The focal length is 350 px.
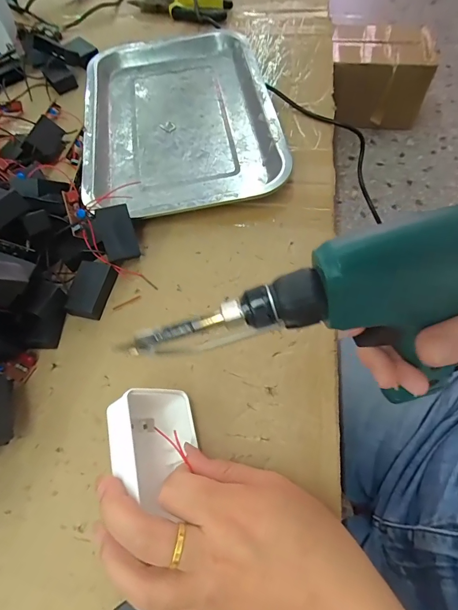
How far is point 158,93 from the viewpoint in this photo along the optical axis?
0.444 m

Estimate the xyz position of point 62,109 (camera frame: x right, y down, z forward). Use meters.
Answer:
(-0.208, -0.244, 0.435)

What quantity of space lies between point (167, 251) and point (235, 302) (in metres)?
0.191

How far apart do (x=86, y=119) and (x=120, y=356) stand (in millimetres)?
298

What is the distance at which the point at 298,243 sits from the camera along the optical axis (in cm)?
32.3

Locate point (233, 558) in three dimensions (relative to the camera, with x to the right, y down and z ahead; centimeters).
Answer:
(0.2, 12.3, 17.1)

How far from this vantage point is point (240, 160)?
381 mm

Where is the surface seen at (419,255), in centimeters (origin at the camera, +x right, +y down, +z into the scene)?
(7.7, -2.0, 14.4)

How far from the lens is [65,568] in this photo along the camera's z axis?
0.732 feet

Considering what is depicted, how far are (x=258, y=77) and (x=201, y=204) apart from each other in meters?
0.206

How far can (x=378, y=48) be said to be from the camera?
144.8cm

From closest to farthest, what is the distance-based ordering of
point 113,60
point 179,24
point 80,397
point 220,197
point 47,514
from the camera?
1. point 47,514
2. point 80,397
3. point 220,197
4. point 113,60
5. point 179,24

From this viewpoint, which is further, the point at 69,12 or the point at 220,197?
the point at 69,12

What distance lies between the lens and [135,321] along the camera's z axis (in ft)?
0.987

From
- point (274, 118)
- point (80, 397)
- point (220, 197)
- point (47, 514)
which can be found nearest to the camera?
point (47, 514)

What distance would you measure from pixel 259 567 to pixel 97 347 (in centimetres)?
19.7

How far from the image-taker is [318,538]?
0.591 ft

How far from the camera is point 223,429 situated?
25.7 centimetres

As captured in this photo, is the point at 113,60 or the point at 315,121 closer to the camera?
the point at 315,121

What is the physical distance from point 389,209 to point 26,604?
58.92 inches

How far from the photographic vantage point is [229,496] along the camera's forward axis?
0.186 m

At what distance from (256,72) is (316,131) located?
0.363 ft

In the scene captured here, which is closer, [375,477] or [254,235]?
[254,235]
